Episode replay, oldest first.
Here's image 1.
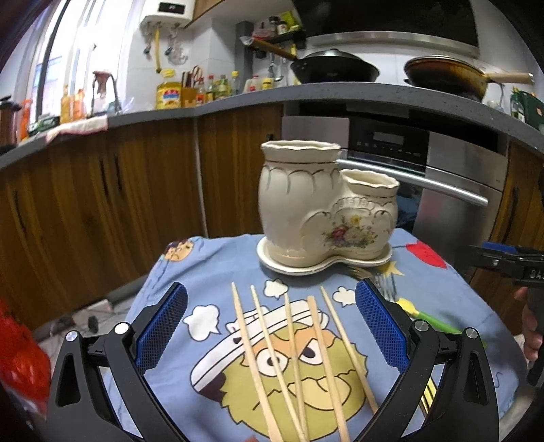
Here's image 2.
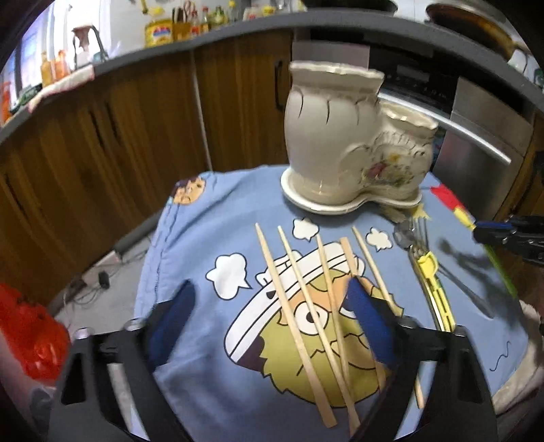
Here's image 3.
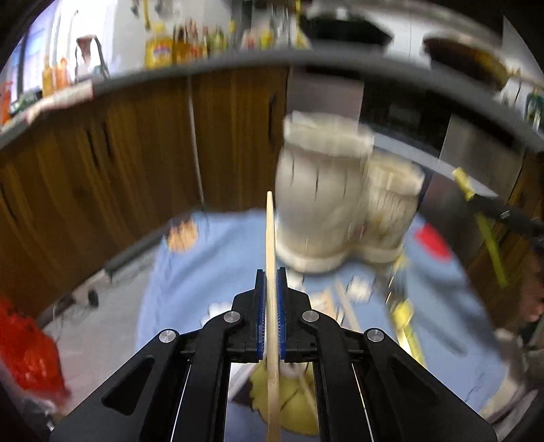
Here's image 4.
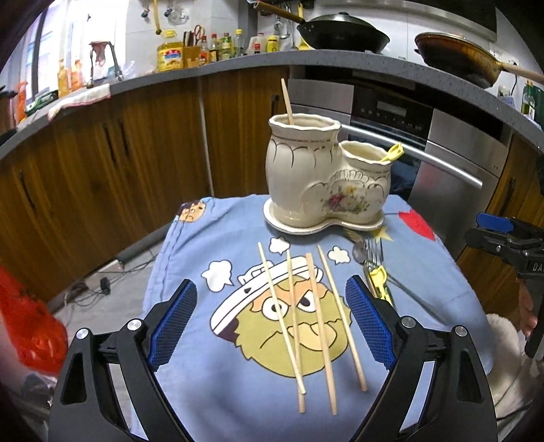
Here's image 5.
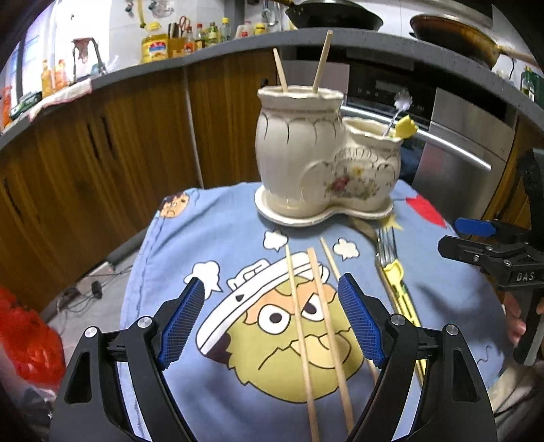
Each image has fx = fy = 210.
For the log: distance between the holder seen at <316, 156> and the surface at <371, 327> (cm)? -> 14.7 cm.
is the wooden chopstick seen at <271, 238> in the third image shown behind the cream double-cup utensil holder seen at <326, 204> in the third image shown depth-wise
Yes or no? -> No.
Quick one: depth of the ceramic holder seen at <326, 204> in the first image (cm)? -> 19.8 cm.
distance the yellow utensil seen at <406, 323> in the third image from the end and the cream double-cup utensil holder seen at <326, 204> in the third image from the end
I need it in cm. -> 15.9 cm.
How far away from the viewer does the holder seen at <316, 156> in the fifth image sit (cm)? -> 17.6 cm.
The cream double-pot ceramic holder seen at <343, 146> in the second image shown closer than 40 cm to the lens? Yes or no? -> Yes.
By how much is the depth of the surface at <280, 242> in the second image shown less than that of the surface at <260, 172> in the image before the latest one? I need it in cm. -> 55.5 cm.
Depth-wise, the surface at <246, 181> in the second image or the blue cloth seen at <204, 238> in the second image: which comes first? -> The blue cloth seen at <204, 238> in the second image.
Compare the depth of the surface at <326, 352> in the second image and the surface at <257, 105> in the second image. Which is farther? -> The surface at <257, 105> in the second image.
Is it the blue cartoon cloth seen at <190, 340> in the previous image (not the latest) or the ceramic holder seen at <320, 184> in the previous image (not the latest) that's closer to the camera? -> The blue cartoon cloth.
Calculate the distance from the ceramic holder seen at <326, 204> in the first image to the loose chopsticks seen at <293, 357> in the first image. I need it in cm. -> 14.3 cm.
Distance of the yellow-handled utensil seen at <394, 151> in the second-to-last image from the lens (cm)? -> 22.0 cm.
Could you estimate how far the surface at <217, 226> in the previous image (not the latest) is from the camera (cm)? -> 29.5 cm.
